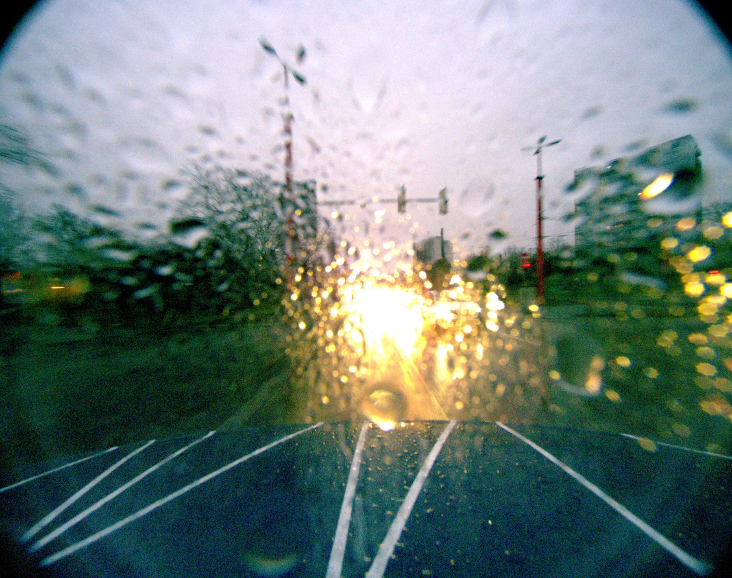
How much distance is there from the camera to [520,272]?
613 inches

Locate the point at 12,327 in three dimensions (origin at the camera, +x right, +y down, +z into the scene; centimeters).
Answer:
(-1783, 179, 1289)

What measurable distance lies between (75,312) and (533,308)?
3051 cm

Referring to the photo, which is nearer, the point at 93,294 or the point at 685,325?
the point at 685,325

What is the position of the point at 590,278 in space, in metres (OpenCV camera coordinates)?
(46.83, -2.91, 54.09)

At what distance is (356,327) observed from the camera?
11782 mm

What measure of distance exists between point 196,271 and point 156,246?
318 centimetres

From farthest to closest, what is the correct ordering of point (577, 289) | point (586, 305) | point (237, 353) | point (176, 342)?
1. point (577, 289)
2. point (586, 305)
3. point (176, 342)
4. point (237, 353)

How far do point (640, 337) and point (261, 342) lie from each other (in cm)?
1195

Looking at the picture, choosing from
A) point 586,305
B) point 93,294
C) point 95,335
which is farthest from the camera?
point 586,305

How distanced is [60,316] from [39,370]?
1415 centimetres

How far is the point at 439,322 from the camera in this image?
10309mm

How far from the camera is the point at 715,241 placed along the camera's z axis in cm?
5352

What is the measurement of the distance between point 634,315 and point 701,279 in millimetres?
62696

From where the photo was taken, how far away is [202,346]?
8.41m

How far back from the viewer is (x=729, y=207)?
180 feet

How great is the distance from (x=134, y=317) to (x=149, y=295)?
2583 mm

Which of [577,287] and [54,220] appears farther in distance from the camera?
[577,287]

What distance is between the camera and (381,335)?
9597mm

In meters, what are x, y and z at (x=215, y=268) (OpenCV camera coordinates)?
(-13.37, -2.02, 22.55)

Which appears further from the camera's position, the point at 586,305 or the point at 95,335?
the point at 586,305

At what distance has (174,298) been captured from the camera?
1748 centimetres

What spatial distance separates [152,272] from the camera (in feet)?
63.6
